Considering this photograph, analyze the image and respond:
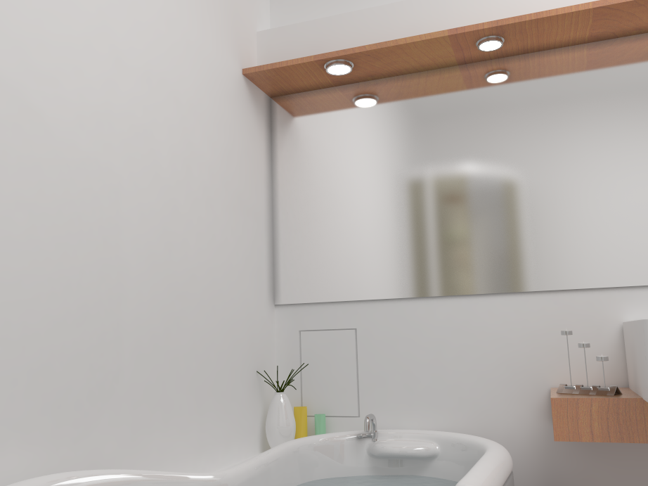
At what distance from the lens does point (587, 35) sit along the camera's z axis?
7.20 ft

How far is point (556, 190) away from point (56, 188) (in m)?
1.65

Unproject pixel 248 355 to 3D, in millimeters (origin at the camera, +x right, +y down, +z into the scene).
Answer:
(-277, 413, 2287)

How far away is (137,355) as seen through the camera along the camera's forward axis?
1.68 meters

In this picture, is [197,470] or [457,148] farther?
[457,148]

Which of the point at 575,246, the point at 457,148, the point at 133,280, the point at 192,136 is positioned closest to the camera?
the point at 133,280

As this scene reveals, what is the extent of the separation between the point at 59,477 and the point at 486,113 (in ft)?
6.08

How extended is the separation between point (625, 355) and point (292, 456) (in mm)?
1157

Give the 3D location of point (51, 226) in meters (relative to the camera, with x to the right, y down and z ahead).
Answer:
(-0.62, -0.04, 1.42)

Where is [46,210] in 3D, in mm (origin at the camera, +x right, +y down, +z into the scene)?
(-627, -73, 1411)

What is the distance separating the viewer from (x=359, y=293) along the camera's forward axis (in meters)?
2.42

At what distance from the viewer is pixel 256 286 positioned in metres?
2.40

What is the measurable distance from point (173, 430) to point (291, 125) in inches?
53.2

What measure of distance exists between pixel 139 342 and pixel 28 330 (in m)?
0.39

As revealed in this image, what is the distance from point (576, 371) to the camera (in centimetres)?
213

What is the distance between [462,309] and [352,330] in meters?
0.43

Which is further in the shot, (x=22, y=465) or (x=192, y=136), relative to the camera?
(x=192, y=136)

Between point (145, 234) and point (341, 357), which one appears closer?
point (145, 234)

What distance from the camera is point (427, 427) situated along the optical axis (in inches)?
89.6

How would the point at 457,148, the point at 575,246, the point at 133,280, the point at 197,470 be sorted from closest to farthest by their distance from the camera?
the point at 133,280 < the point at 197,470 < the point at 575,246 < the point at 457,148

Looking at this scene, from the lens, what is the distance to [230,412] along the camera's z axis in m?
2.13

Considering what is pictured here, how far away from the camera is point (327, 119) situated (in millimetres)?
2569

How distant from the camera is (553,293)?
219cm
